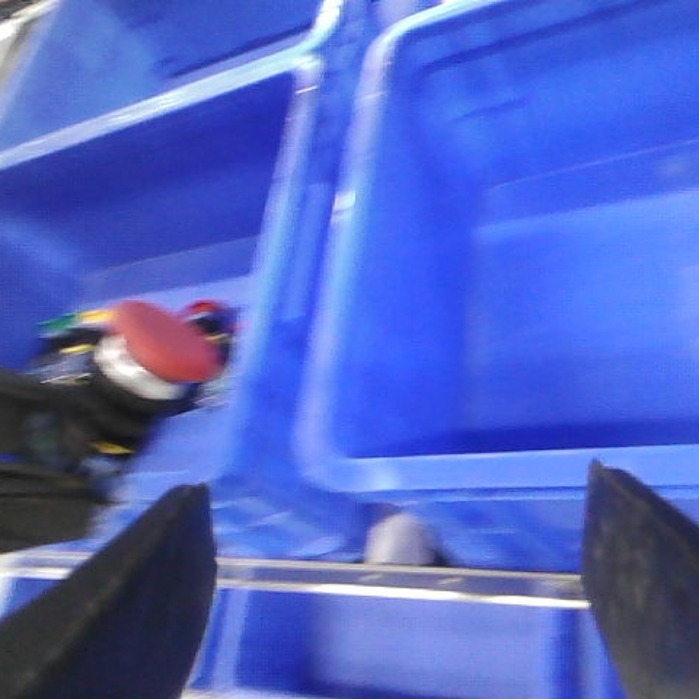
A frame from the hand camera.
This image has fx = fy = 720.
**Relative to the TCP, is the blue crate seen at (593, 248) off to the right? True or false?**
true

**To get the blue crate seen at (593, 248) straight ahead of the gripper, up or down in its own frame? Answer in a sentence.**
In the end effector's frame, pointing straight at the blue crate seen at (593, 248) requires the gripper to move down.

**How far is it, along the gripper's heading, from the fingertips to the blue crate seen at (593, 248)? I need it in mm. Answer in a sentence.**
The fingertips would come level with the blue crate seen at (593, 248) after a forward move of 403 millimeters.

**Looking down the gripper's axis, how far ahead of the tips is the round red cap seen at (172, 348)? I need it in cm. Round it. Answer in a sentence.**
Projected onto the approach axis, the distance from the fingertips to the round red cap seen at (172, 348) comes to 11 centimeters.

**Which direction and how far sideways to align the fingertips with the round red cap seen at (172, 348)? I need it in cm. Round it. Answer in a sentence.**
Measured sideways from the fingers, the position of the round red cap seen at (172, 348) is 7 centimeters left.

